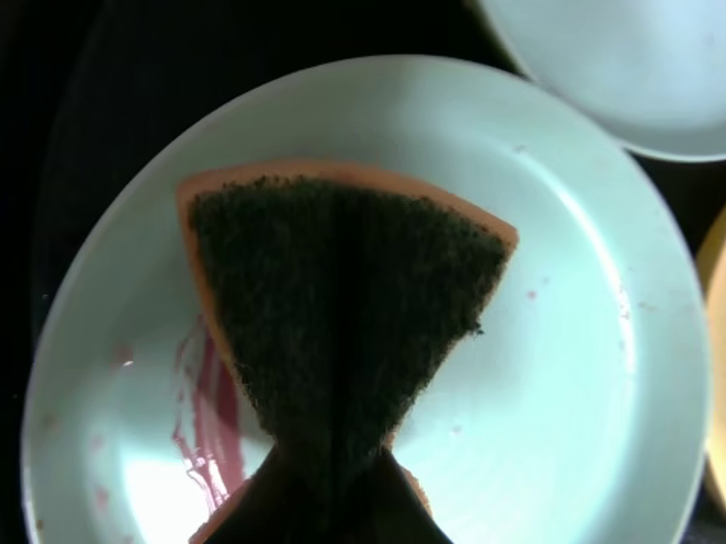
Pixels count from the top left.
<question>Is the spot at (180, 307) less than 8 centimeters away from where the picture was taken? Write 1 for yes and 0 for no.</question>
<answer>0</answer>
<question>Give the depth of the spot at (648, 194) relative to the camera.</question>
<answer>It's 14.3 centimeters away.</answer>
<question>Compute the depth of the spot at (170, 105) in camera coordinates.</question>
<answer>Maybe 11.7 centimeters.</answer>
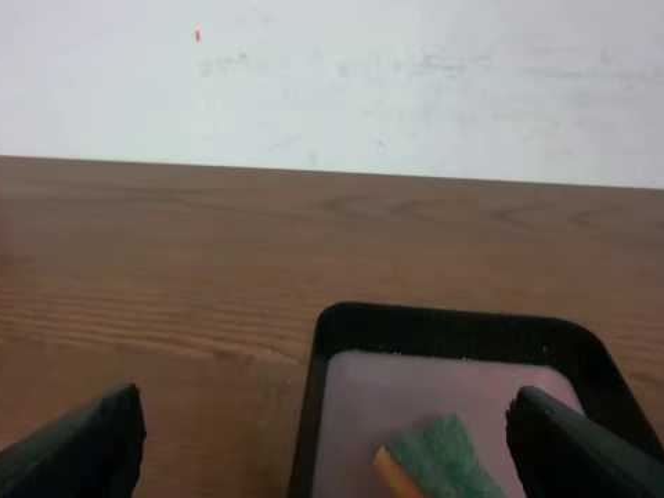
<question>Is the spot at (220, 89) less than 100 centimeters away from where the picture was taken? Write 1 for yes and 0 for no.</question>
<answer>1</answer>
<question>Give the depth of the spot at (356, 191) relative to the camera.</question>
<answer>It's 56.3 centimeters away.</answer>
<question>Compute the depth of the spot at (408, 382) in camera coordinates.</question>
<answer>Maybe 30.5 centimeters.</answer>
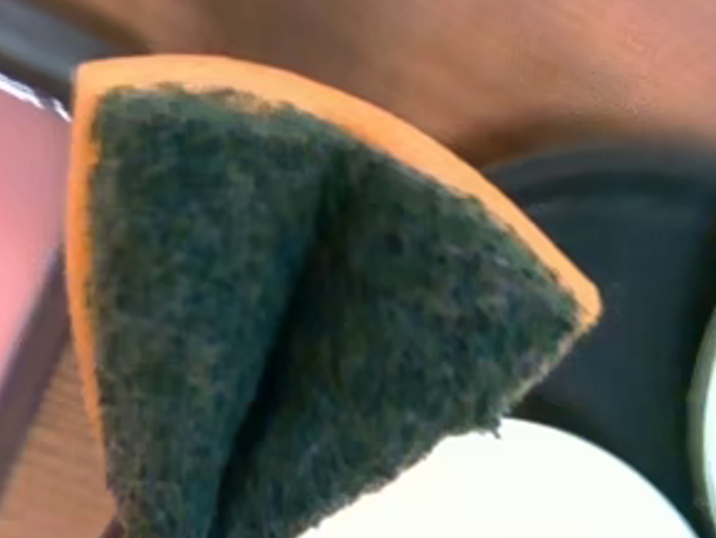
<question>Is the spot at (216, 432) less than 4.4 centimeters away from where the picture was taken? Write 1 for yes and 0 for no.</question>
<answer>0</answer>
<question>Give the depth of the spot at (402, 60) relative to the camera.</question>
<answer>It's 26.2 centimeters away.</answer>
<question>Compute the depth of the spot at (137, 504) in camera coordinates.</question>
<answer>Maybe 7.1 centimeters.</answer>
